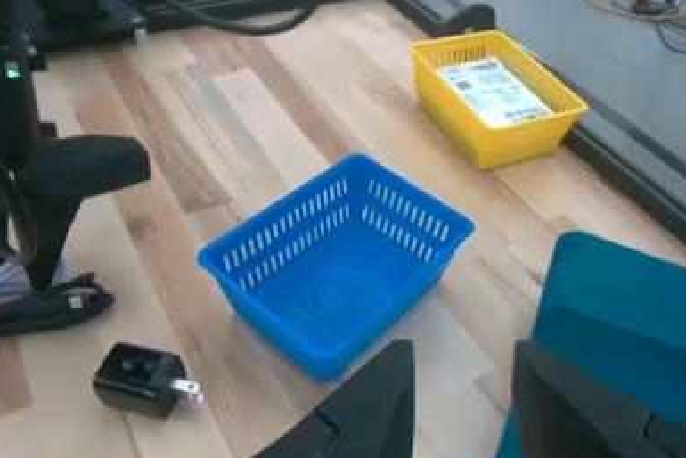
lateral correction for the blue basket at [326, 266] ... Left.
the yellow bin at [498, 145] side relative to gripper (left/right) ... Right.
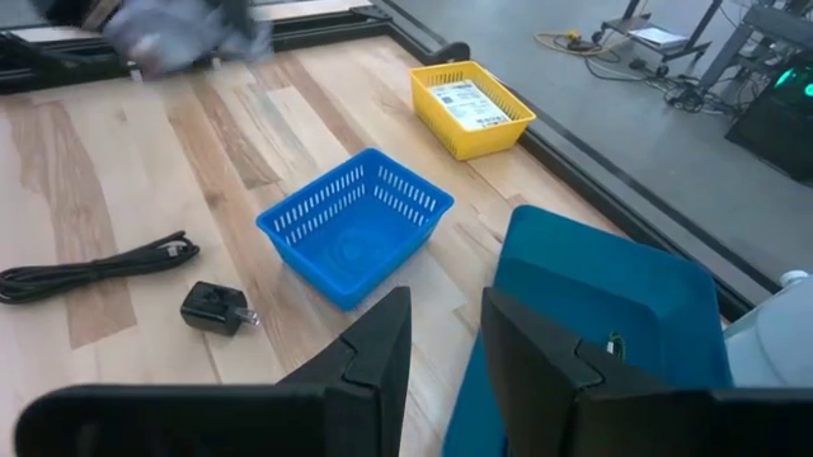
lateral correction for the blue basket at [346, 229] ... Left.
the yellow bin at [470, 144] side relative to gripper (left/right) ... Right.
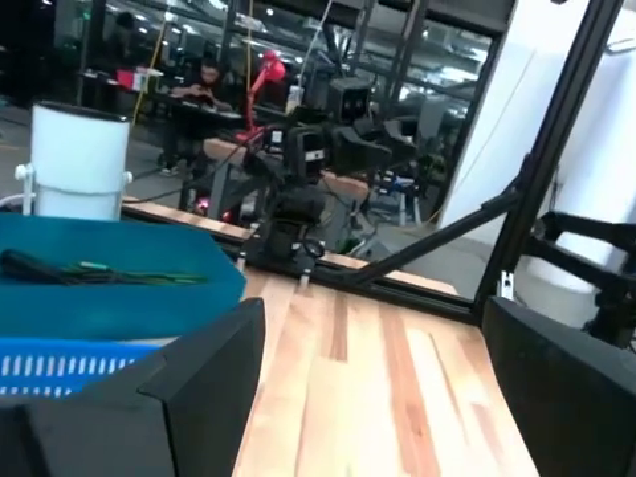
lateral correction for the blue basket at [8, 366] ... Left.
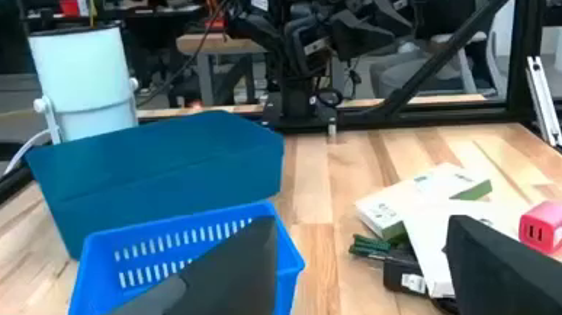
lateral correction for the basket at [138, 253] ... Left.
